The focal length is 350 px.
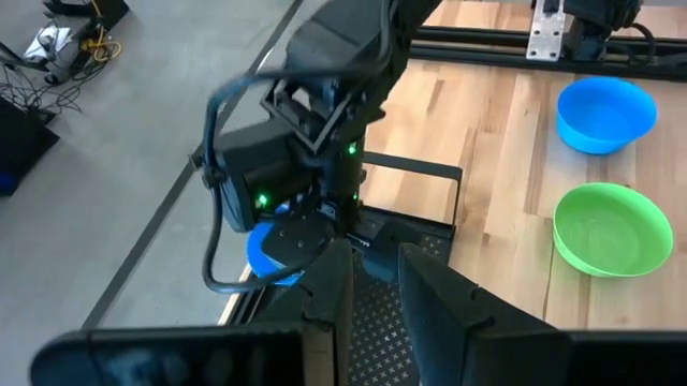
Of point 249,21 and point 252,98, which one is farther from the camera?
point 249,21

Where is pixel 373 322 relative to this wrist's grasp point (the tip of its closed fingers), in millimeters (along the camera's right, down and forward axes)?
(24, 142, 334)

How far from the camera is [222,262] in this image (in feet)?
4.832

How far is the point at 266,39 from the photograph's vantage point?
2.245m

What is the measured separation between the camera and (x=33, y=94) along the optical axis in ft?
7.791

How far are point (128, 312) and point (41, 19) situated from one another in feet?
8.924

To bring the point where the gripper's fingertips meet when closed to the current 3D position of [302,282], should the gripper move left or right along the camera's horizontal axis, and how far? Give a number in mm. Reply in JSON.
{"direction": "left", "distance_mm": 20}

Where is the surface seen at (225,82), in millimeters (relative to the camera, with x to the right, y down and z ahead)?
(-735, -698, 2109)

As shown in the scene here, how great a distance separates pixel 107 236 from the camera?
169.7cm

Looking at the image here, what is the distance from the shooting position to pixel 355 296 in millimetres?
464

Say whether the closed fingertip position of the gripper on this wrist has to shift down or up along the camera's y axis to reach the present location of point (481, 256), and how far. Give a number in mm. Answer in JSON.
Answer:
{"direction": "down", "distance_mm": 61}

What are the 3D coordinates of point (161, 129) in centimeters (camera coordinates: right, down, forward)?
(-107.8, -39.2, 201.4)

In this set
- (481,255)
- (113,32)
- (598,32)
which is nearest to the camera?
(481,255)

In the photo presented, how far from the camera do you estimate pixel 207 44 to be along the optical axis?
235.5 cm

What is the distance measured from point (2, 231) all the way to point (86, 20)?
5.368 feet

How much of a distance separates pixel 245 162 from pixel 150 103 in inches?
91.02

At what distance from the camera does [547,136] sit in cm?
52.8

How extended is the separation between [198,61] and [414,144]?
217.5 centimetres

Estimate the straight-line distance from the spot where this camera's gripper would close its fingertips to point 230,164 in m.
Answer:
0.155

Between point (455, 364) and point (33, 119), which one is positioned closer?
point (455, 364)

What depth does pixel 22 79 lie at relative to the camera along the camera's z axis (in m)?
2.442

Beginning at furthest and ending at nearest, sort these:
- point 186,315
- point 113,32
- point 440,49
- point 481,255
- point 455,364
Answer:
point 113,32 → point 186,315 → point 440,49 → point 481,255 → point 455,364

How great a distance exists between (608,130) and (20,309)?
2270 millimetres

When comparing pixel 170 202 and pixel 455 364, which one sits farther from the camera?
pixel 170 202

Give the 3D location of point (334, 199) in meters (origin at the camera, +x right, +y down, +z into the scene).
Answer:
(-0.011, 0.003, 0.308)

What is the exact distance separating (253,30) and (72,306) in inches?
74.38

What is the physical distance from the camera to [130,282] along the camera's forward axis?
60.48 inches
